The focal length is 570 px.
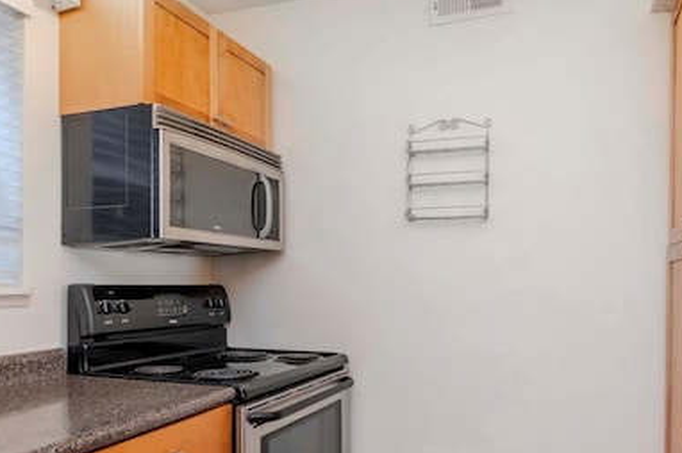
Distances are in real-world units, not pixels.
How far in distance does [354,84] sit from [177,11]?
0.78 meters

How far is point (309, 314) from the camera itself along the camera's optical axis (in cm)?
246

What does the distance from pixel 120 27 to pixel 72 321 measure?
985mm

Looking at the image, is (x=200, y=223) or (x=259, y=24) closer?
(x=200, y=223)

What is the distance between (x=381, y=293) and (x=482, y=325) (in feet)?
1.43

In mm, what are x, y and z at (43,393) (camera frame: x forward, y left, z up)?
(1588, 847, -478)

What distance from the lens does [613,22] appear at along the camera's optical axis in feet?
6.99

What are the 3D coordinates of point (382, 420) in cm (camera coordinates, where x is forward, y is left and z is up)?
(229, -18, -81)

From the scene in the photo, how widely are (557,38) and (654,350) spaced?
47.7 inches

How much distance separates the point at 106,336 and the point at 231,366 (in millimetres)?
446

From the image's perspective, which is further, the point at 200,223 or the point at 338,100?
the point at 338,100

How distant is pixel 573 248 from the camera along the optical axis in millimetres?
2096

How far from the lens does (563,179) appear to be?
214 cm

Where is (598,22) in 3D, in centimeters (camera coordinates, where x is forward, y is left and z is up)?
(215, -95, 75)

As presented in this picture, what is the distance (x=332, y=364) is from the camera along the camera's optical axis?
7.16 ft

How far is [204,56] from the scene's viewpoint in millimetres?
2176

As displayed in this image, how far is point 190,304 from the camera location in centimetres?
236

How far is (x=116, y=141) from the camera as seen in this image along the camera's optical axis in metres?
1.88

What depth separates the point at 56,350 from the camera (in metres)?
1.87

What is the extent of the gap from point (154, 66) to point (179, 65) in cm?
14

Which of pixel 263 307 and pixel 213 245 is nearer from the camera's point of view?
pixel 213 245
